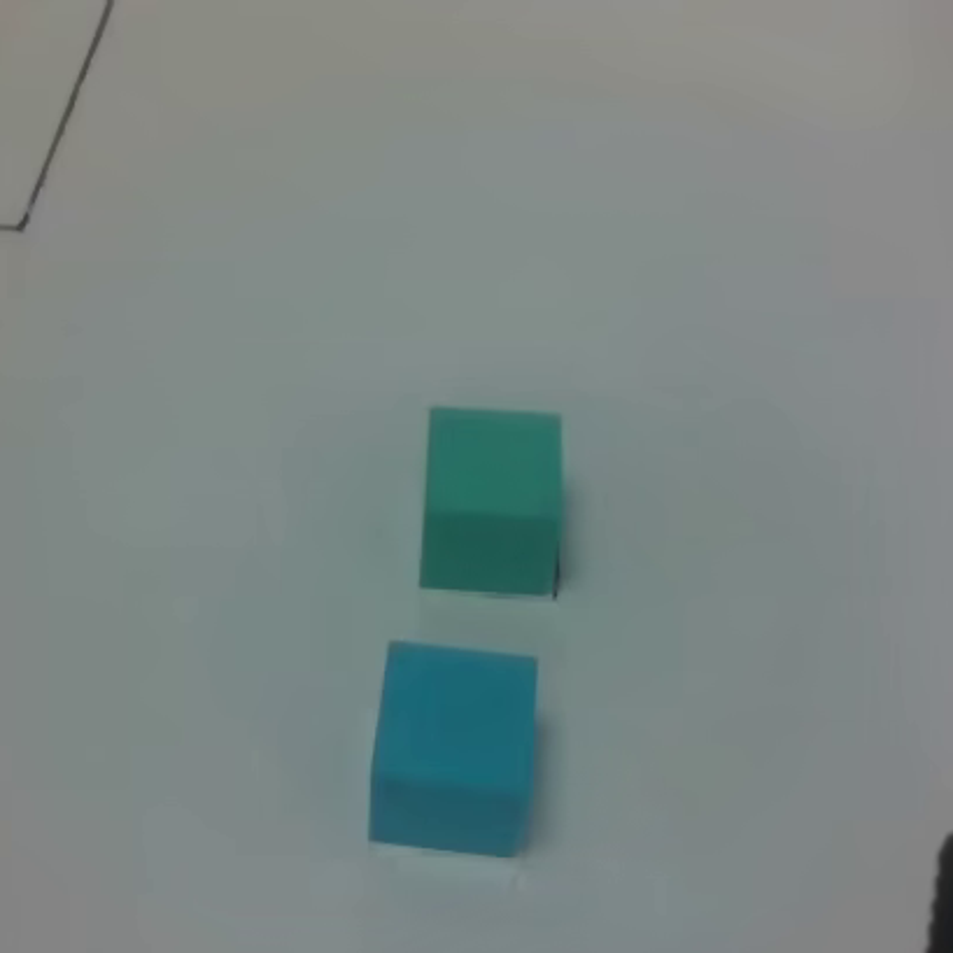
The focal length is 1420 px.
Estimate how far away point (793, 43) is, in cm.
62.4
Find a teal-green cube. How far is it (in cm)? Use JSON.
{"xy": [490, 541], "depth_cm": 41.6}
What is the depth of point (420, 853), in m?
0.379
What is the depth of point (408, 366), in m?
0.493
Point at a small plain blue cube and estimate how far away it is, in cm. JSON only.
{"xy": [455, 739], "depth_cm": 35.9}
